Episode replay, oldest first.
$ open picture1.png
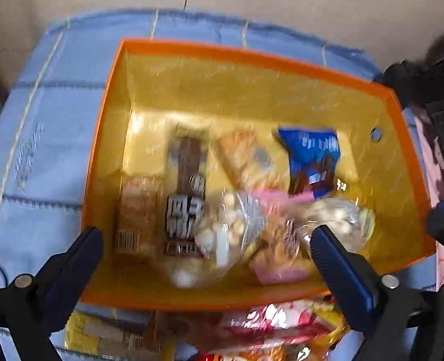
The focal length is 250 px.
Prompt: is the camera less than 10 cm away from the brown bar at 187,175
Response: no

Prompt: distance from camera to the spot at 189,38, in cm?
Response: 34.9 cm

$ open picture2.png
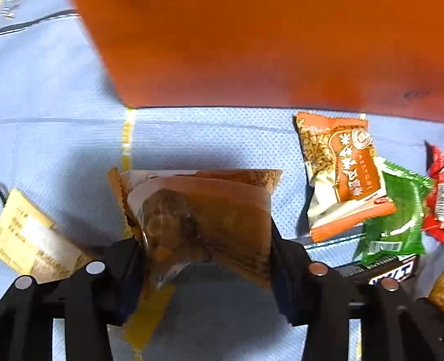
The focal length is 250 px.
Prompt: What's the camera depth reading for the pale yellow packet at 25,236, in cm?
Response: 10.4 cm

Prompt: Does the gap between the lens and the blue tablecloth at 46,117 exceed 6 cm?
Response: yes

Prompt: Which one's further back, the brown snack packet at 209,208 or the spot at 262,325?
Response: the spot at 262,325

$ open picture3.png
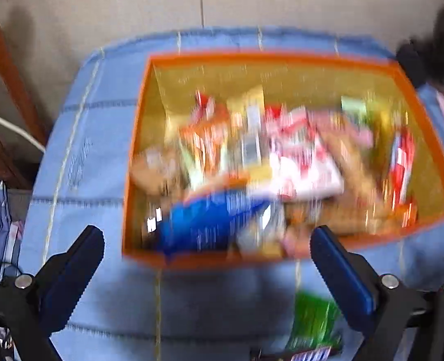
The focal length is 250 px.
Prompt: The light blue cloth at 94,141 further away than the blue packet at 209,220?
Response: yes

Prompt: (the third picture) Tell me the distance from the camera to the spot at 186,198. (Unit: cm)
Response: 20.4 cm

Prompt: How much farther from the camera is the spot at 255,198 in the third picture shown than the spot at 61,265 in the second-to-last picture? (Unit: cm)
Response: 9.9 cm

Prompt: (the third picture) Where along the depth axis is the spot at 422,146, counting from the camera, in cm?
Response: 23.0 cm

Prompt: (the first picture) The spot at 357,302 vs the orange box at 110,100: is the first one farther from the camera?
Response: no

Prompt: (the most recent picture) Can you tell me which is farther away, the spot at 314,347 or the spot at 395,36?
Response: the spot at 395,36

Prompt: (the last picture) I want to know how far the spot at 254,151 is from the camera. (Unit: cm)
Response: 22.1 cm

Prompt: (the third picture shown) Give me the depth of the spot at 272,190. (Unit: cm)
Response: 21.4 cm

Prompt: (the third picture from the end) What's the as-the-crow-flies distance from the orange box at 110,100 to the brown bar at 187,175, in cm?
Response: 11.7 cm

